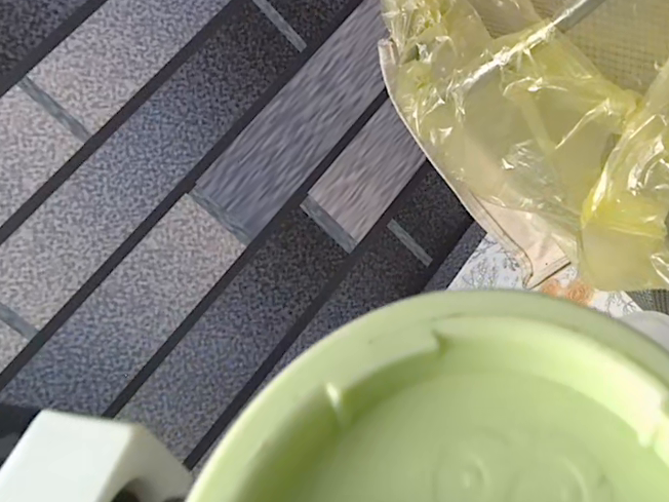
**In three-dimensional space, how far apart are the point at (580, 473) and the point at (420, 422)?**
Roughly 2cm.

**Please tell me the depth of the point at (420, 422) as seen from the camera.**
Roughly 10cm.

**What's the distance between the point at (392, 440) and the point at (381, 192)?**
Roughly 71cm.

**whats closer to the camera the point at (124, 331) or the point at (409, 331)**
The point at (409, 331).

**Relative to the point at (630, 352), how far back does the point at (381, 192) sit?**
Roughly 71cm.

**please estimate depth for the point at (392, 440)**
Roughly 10cm.

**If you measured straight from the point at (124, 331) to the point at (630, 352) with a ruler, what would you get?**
Roughly 69cm.

